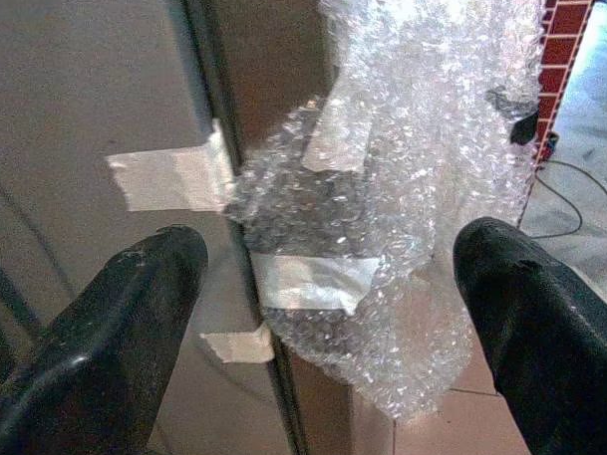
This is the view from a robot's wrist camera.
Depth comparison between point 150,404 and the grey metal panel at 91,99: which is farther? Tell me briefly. My answer is the grey metal panel at 91,99.
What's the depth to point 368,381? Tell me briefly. I'd say 27.7cm.
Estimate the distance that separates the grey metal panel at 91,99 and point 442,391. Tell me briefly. ~35.6cm
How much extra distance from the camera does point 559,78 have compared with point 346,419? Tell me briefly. I'd say 35.5cm.
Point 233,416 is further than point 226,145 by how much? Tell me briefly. It's 21.1cm deeper.
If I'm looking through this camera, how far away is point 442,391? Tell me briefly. I'd estimate 36.9cm.
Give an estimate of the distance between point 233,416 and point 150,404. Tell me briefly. My estimate is 38.0cm.
